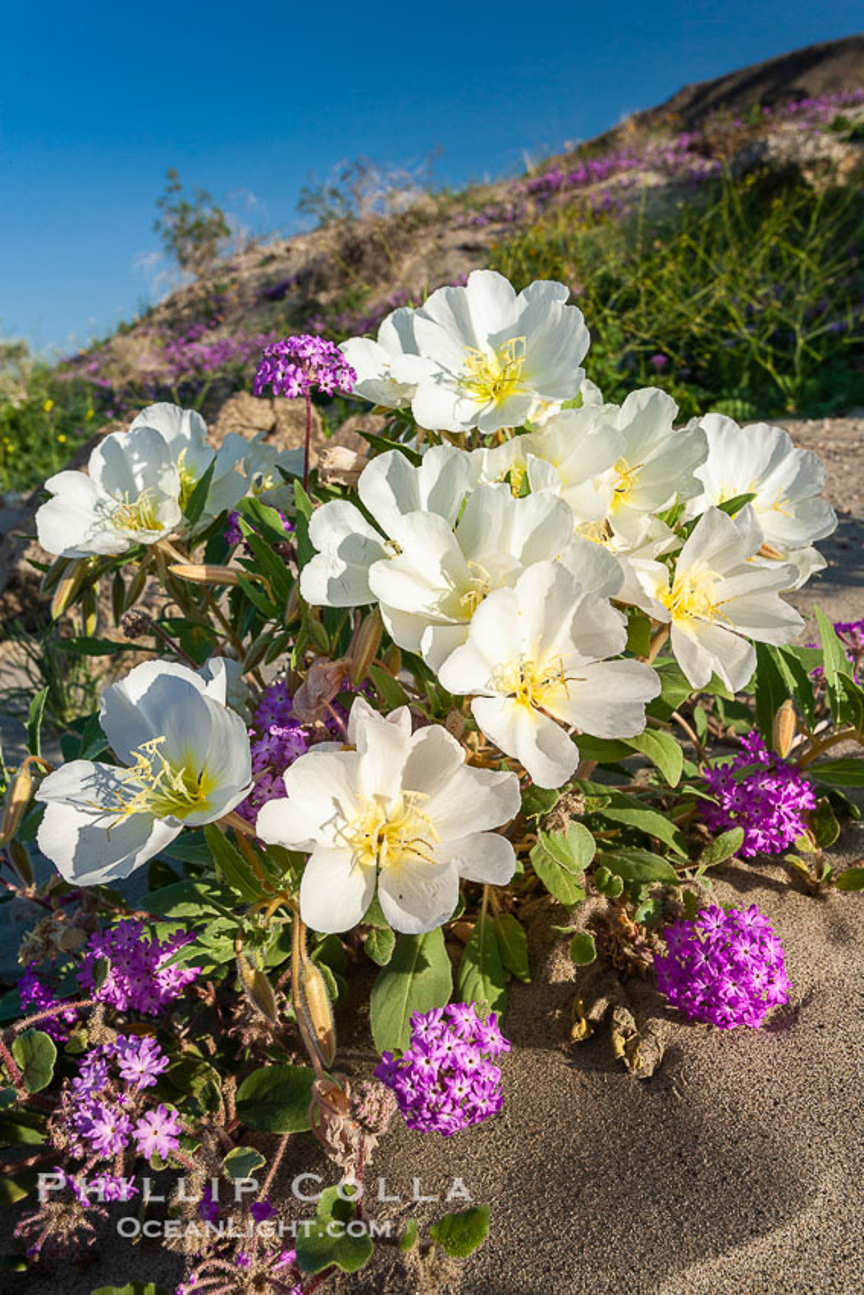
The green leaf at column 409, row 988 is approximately 2.4 centimetres in width.
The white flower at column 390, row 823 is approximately 7.0 centimetres in width.
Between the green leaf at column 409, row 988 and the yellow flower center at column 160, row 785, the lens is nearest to the yellow flower center.
